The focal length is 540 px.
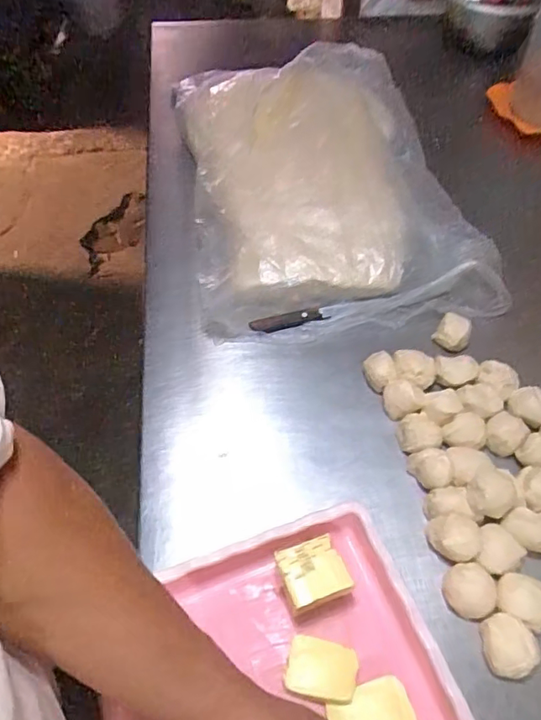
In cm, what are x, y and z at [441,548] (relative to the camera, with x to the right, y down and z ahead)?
(16.7, 18.5, 52.4)

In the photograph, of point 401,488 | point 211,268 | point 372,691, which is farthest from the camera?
point 211,268

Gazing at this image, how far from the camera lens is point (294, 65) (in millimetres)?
935

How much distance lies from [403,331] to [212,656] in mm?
469

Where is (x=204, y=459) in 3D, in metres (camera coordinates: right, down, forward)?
(-0.074, 0.111, 0.599)

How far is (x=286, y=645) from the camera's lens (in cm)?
48.7

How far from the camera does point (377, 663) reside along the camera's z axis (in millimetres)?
475

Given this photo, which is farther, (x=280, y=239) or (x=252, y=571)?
(x=280, y=239)

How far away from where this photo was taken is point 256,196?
75.2 centimetres

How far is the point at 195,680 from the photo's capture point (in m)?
0.335

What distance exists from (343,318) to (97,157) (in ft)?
6.335

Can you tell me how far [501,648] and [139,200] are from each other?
6.281ft

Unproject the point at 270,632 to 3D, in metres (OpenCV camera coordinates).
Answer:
(0.000, 0.251, 0.493)

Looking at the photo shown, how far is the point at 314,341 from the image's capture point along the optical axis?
68.8cm

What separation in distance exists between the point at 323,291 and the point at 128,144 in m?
1.729

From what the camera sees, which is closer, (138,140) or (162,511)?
(162,511)

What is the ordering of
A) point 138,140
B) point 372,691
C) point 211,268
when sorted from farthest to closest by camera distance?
point 138,140 > point 211,268 > point 372,691

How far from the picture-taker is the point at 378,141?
0.843 meters

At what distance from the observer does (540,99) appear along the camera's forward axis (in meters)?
0.915

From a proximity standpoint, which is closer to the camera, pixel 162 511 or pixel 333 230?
pixel 162 511

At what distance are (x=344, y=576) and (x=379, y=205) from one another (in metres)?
0.494

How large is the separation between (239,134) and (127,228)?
1296 mm

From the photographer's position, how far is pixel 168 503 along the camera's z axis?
0.582m
